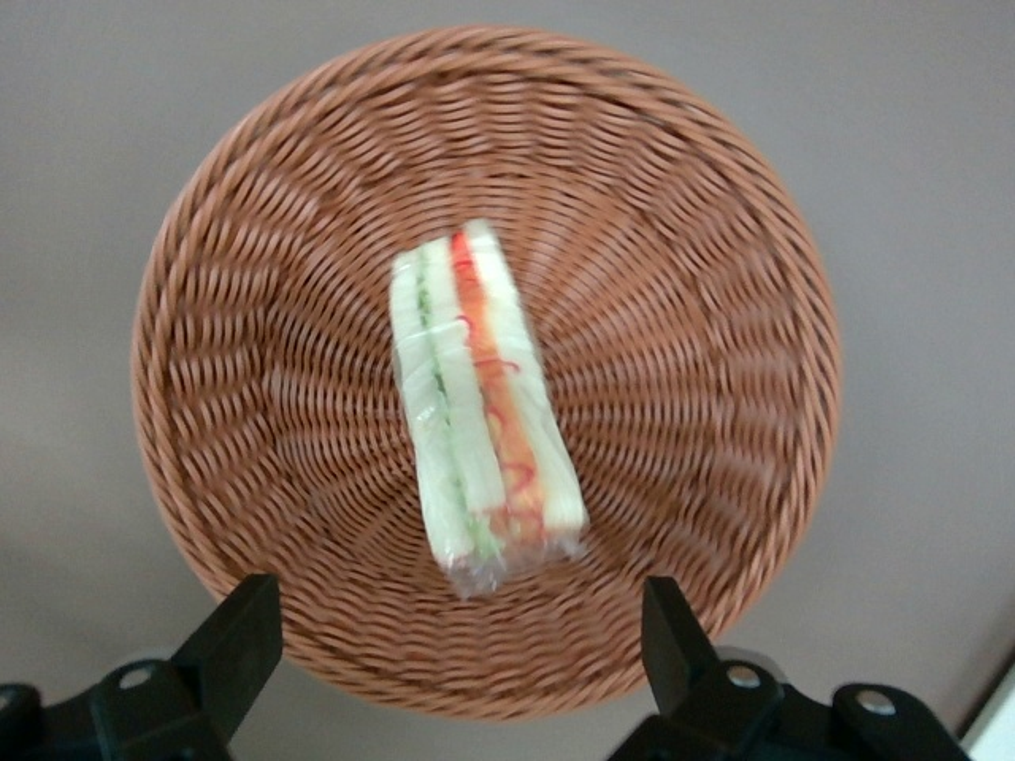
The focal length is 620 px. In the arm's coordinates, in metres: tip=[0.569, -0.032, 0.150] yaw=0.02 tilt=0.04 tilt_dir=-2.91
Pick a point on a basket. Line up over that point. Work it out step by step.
Basket: pixel (663, 262)
Where the gripper would land: (472, 556)
Error right in the image ≈ 0.078 m
Error up in the image ≈ 0.087 m
Image right, in the arm's axes = (cos(yaw), sin(yaw)) = (cos(0.02), sin(0.02)) = (1.000, 0.020)
Image up, in the arm's axes = (-sin(yaw), cos(yaw)) = (-0.020, 1.000)
Move = error right × image right + error up × image up = 0.078 × (1.000, 0.020) + 0.087 × (-0.020, 1.000) = (0.076, 0.089) m
New position = tip + move = (0.569, -0.032) + (0.076, 0.089) = (0.645, 0.057) m
Distance to move = √(0.076² + 0.089²) = 0.117 m
Already lined up (within 0.02 m)? 0.117 ≥ 0.02, so no
